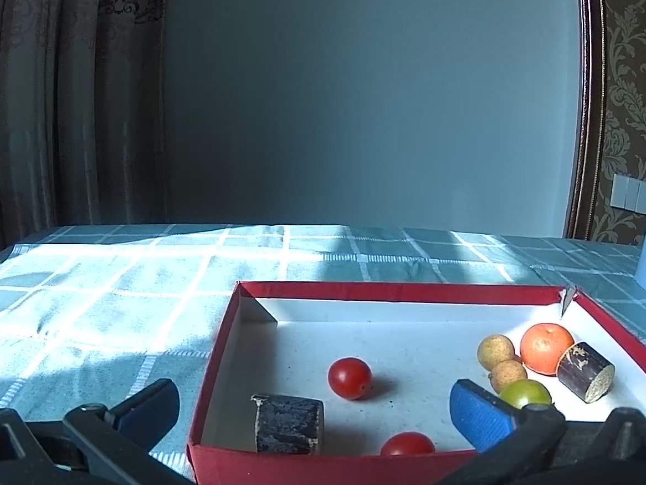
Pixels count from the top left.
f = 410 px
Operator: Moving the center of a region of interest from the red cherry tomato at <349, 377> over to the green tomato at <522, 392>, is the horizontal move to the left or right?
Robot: right
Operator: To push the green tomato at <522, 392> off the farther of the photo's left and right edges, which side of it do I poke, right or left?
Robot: right
